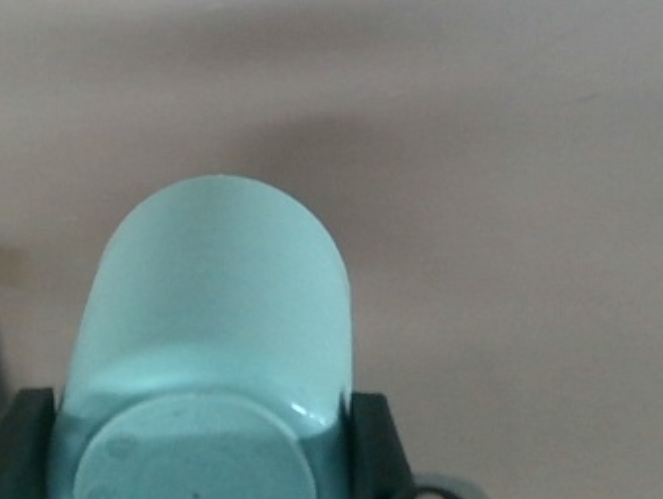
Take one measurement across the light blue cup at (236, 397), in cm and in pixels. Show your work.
Physical span ≈ 5.1 cm
Endpoints: (66, 391), (346, 401)
Span in pixels = √((346 − 66)² + (401 − 391)²) = 280 px
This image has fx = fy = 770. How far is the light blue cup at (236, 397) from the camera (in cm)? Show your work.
Depth = focal length × physical span ÷ span in pixels = 770 × 5.1 ÷ 280 = 14.0 cm
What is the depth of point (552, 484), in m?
0.43
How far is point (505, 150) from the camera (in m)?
0.38
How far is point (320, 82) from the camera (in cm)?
37.2
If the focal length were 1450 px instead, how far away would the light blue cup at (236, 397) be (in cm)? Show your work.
Depth = focal length × physical span ÷ span in pixels = 1450 × 5.1 ÷ 280 = 26.4 cm
